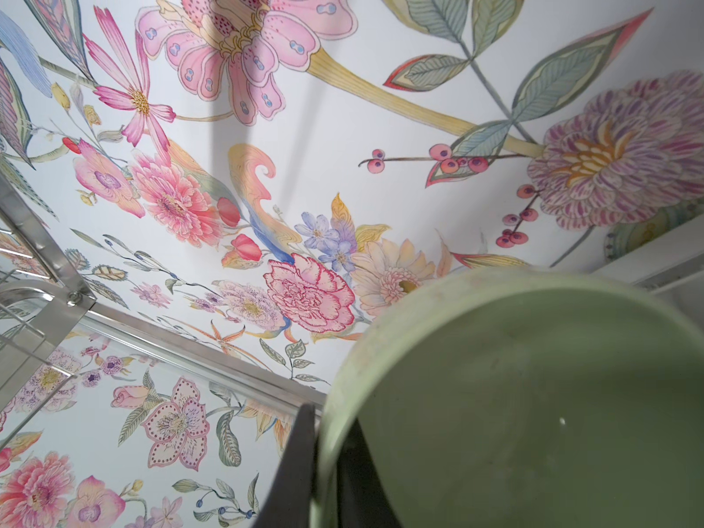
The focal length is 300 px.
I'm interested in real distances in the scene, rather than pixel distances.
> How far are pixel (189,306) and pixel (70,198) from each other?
229 millimeters
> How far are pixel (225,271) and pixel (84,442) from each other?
528 millimeters
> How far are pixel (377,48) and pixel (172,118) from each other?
180 millimeters
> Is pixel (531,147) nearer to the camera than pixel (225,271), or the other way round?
pixel (531,147)
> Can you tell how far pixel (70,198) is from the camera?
354 millimeters
